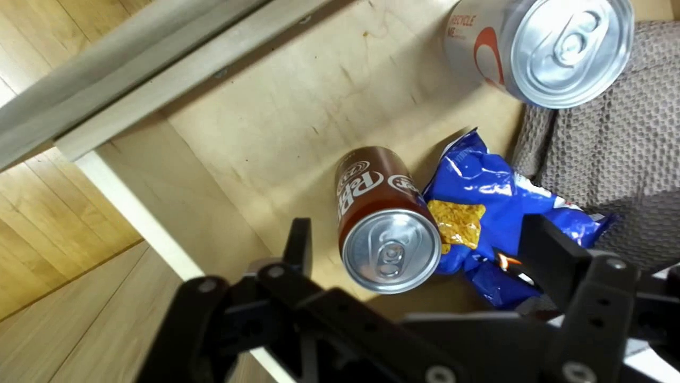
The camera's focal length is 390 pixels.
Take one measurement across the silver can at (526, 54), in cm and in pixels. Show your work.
Actual span ≈ 10.7 cm
Opposite edges: (447, 54), (630, 54)
Span in the image = 630 - 447 = 183 px
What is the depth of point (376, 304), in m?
0.348
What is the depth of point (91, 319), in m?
0.722
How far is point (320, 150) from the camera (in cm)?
29.6
